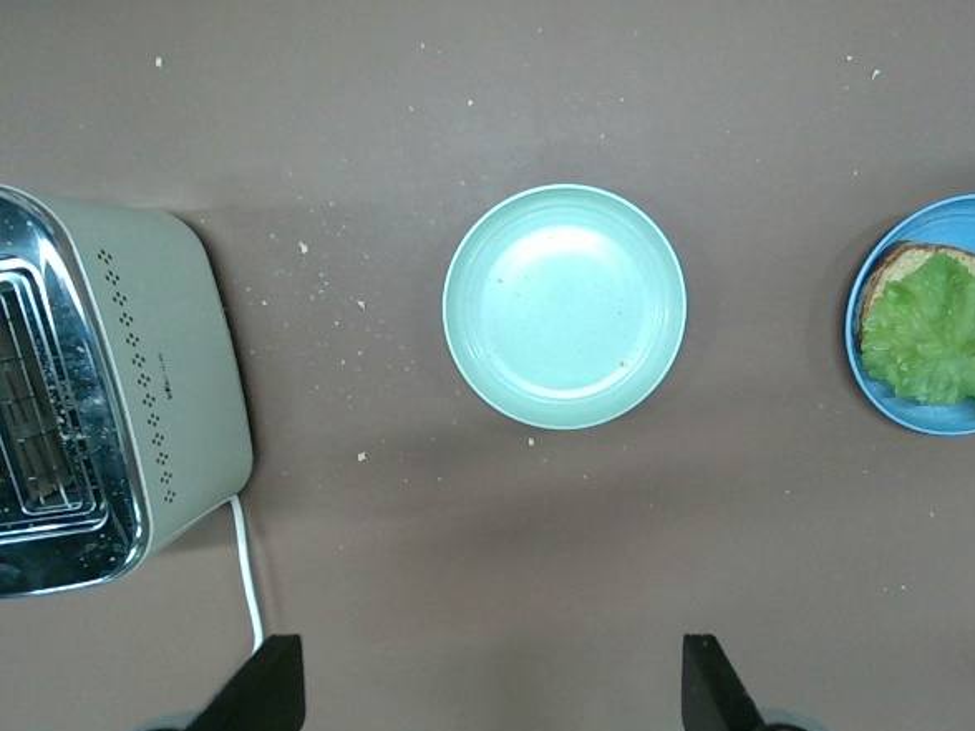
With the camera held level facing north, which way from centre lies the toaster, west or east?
West

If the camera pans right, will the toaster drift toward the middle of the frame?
No

